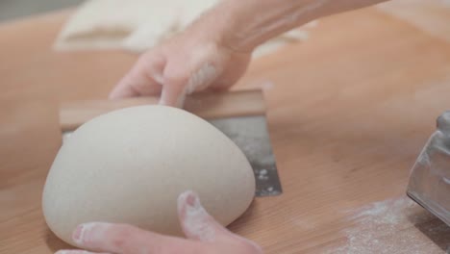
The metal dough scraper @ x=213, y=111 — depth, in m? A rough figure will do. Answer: 0.63 m
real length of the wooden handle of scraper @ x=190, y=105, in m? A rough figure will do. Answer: 0.15 m
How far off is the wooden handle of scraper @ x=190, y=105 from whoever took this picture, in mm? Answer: 629 mm
